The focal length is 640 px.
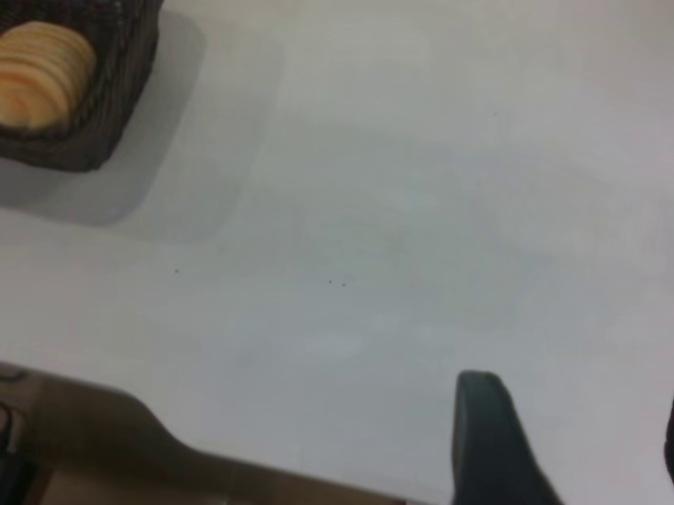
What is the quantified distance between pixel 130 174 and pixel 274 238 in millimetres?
119

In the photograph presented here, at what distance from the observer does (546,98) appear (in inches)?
20.47

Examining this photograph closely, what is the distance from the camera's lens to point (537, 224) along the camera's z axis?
472mm

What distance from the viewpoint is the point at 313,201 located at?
47.3cm

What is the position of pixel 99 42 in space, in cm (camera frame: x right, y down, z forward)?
(-18.3, -17.1, 51.1)

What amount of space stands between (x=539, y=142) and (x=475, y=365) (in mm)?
190

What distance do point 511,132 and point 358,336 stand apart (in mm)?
209

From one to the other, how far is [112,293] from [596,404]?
33.0cm

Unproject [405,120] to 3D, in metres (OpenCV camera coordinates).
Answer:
(0.059, -0.109, 0.506)

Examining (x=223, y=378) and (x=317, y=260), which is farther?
(x=317, y=260)

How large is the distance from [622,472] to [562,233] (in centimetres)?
16.7

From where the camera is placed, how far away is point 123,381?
0.414 metres

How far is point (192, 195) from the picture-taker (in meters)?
0.471

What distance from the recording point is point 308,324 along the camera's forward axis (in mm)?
434

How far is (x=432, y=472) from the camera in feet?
1.306

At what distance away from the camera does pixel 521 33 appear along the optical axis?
54.7 centimetres

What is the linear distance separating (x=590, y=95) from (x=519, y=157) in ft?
0.290

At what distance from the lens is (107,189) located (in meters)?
0.471

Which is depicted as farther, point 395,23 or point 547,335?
point 395,23

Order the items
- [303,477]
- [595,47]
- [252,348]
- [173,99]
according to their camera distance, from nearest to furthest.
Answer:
1. [303,477]
2. [252,348]
3. [173,99]
4. [595,47]

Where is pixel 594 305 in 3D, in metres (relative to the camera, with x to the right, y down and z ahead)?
(0.182, 0.033, 0.448)

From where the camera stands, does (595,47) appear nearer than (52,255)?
No

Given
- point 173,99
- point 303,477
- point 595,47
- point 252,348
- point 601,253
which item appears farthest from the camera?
point 595,47
